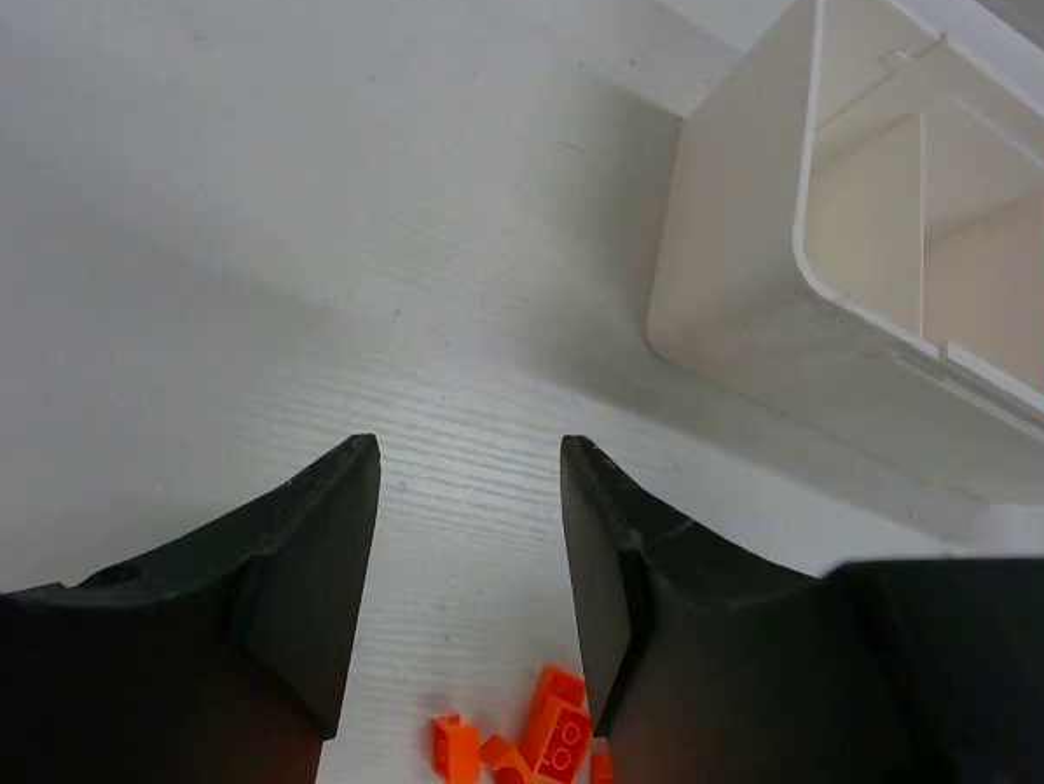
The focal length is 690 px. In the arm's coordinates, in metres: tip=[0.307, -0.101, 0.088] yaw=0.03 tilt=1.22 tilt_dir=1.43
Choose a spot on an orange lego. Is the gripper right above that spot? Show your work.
Orange lego: pixel (453, 744)
Where the gripper would land: (378, 495)
Gap right in the image ~ 0.023 m
Gap up in the image ~ -0.075 m
Image right, in the arm's axes = (cos(yaw), sin(yaw)) = (cos(0.03), sin(0.03)) = (1.000, 0.030)
Image up, in the arm's axes = (-sin(yaw), cos(yaw)) = (-0.030, 1.000)
Move = gap right * image right + gap up * image up = 0.023 * (1.000, 0.030) + (-0.075) * (-0.030, 1.000) = (0.025, -0.074) m
Target = tip + move = (0.307, -0.101) + (0.025, -0.074) = (0.332, -0.175) m
Distance to move = sqrt(0.025**2 + (-0.074)**2) = 0.078 m
Lined up (within 0.02 m)? 0.078 >= 0.02, so no
